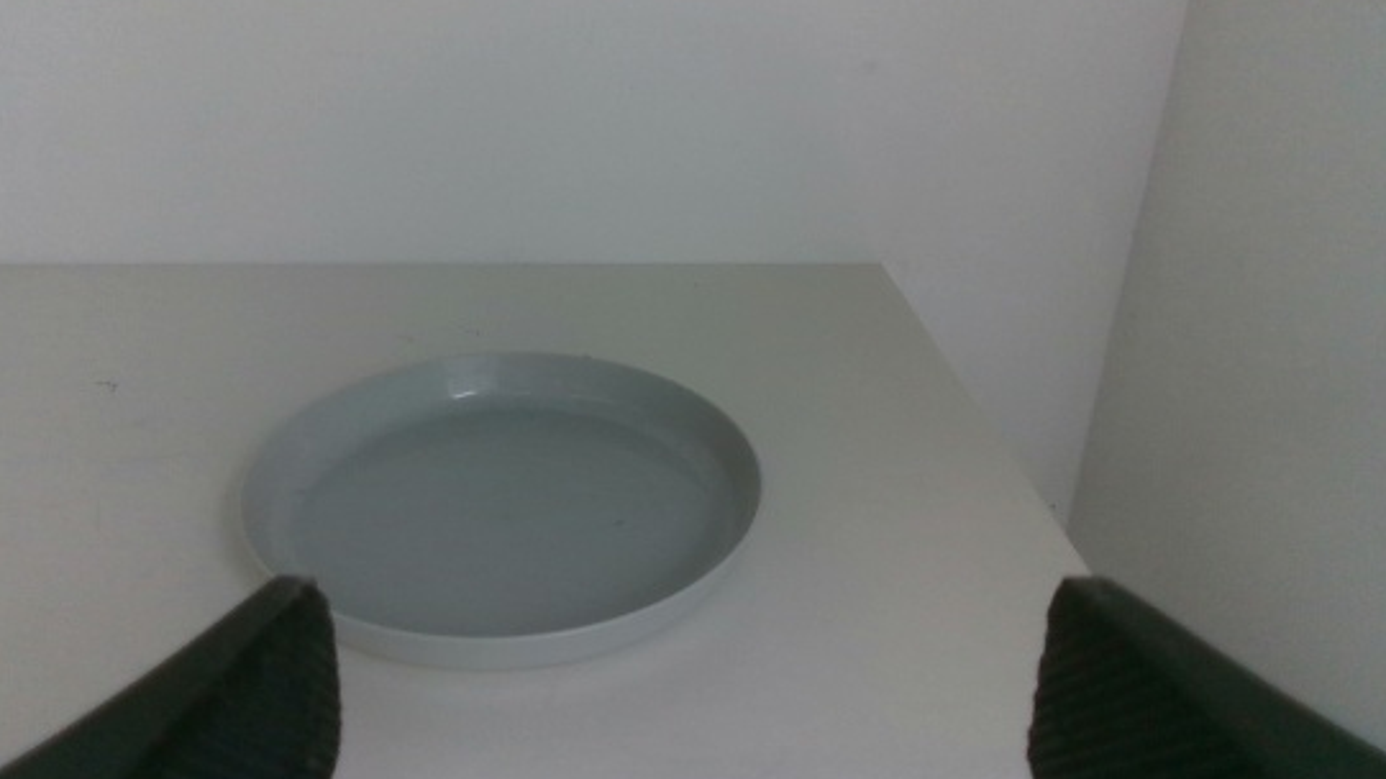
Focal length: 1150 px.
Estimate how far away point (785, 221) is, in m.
0.644
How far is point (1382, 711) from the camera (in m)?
0.451
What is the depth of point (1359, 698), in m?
0.465
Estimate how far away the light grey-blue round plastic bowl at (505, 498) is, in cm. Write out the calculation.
True size ≈ 18.2 cm
Edges: (242, 511), (754, 511)
Size in the image = 754 − 242 = 512 px
Depth = focal length × true size ÷ size in the image = 1150 × 18.2 ÷ 512 = 40.9 cm
